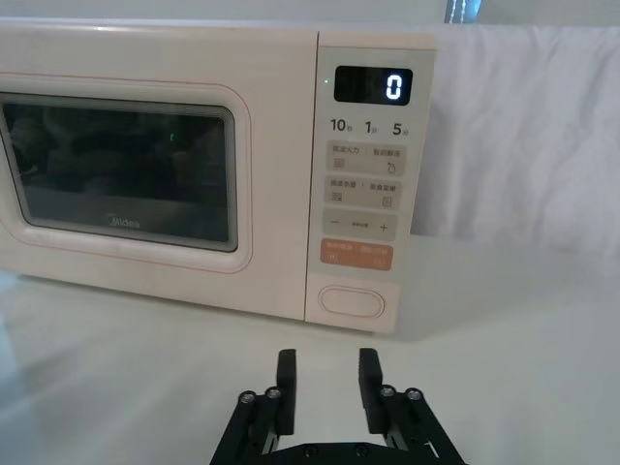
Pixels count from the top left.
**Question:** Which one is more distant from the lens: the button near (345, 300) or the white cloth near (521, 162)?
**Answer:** the white cloth

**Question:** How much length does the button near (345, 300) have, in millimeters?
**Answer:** 57 millimeters

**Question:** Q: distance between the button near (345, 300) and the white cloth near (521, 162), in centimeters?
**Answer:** 43.9 centimeters

